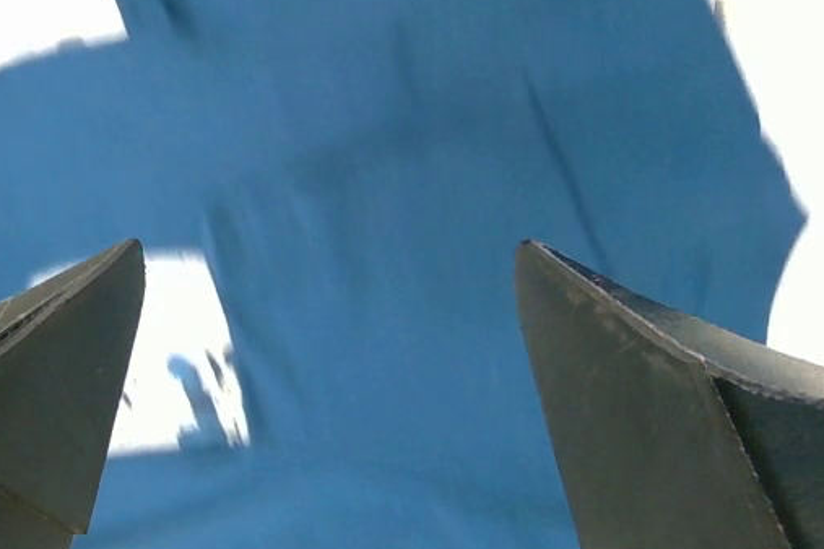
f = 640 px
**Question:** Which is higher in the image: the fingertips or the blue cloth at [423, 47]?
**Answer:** The blue cloth at [423, 47]

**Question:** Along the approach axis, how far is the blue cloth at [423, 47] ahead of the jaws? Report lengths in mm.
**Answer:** 125 millimetres

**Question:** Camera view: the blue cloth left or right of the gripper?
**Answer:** Right

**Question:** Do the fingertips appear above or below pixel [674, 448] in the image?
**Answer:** Above

